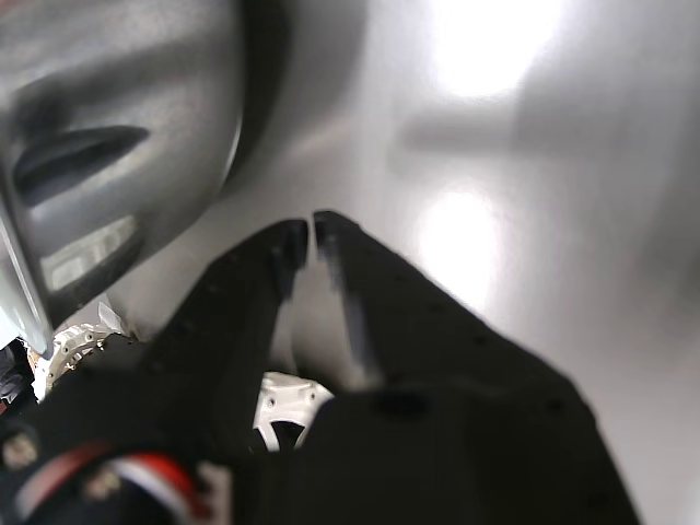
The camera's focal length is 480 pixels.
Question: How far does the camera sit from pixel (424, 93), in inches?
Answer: Around 4.9 in.

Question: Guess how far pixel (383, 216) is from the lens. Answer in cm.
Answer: Somewhere near 15.7 cm.

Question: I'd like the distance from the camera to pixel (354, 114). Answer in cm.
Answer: 14.2 cm from the camera.

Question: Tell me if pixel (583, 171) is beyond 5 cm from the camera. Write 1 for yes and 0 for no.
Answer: 1

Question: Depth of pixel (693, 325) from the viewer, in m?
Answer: I'd say 0.104 m.

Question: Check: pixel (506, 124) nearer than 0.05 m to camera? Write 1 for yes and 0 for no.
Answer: 0

